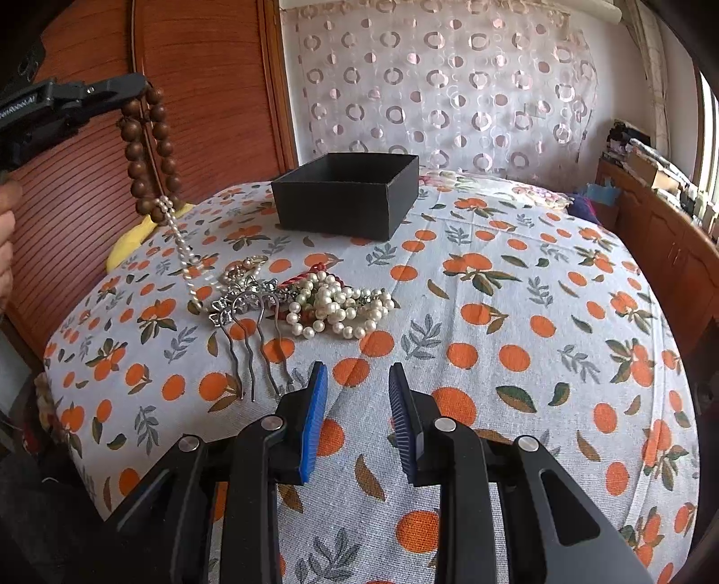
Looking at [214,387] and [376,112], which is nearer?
[214,387]

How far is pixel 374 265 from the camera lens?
22.9 centimetres

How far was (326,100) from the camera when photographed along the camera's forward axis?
1800mm

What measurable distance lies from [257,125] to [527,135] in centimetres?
176.9

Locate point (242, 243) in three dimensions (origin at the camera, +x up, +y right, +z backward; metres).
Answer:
(0.066, -0.128, -0.285)

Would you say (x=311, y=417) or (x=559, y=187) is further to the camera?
(x=559, y=187)

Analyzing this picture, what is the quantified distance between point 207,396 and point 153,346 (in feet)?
0.278

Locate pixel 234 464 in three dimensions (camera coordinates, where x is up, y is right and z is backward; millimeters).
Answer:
(-42, -32, -57)

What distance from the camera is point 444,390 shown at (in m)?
0.140

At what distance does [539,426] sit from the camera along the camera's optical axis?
0.374 feet

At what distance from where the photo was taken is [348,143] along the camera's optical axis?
6.610ft

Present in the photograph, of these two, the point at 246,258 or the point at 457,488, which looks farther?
the point at 246,258

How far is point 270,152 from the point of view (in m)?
1.212

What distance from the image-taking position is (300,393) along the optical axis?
0.096 m

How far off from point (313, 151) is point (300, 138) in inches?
7.14

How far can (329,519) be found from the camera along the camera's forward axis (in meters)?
0.094

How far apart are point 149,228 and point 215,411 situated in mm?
602

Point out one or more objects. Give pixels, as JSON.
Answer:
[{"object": "pearl string", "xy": [179, 239]}, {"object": "limp wooden bead strand", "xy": [148, 148]}]
